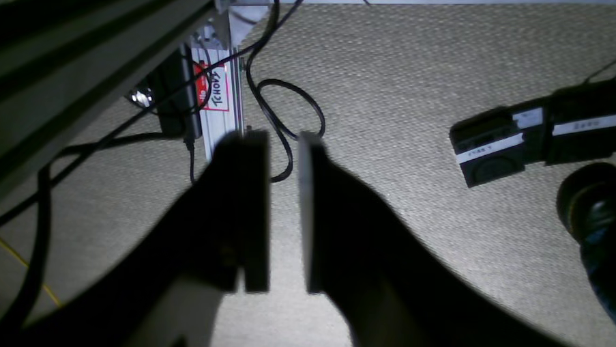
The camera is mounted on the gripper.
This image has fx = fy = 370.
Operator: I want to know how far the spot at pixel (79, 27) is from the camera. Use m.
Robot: Approximately 0.232 meters.
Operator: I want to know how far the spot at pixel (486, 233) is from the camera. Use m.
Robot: Approximately 0.895 meters.
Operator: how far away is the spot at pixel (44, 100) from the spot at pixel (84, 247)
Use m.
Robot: Approximately 1.045 meters.
